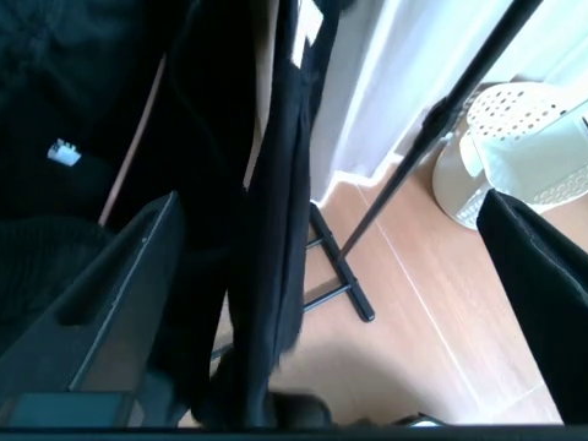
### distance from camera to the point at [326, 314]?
Close to 46.7 inches.

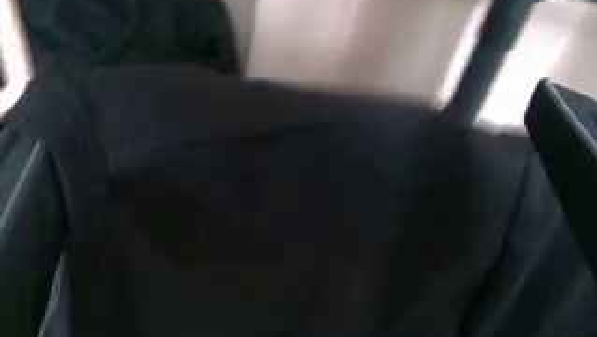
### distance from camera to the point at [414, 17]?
Close to 22.1 inches.

